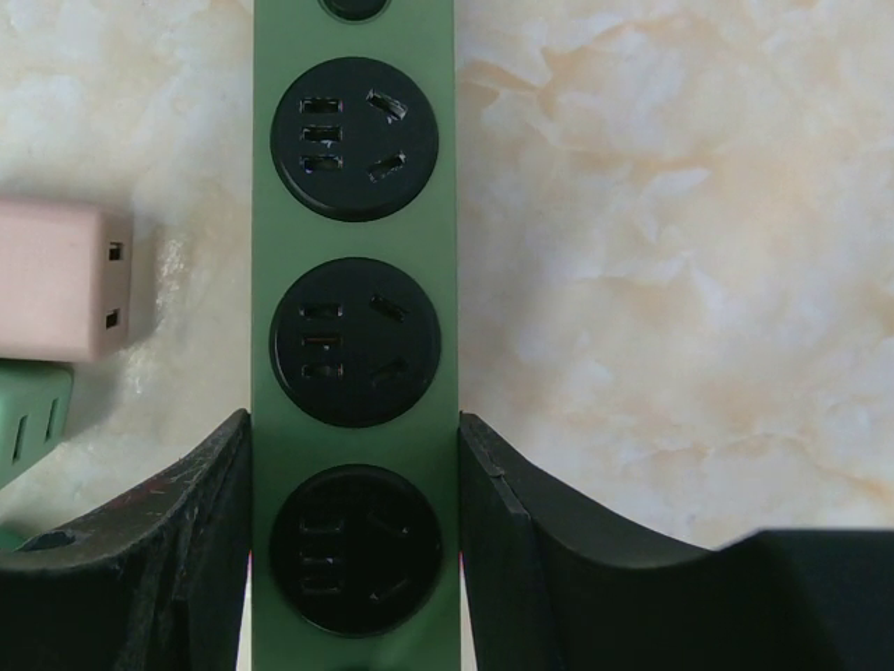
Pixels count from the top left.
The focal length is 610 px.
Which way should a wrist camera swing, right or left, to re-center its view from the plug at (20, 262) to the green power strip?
right
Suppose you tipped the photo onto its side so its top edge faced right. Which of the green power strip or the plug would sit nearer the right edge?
the green power strip
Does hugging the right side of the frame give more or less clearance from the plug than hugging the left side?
more
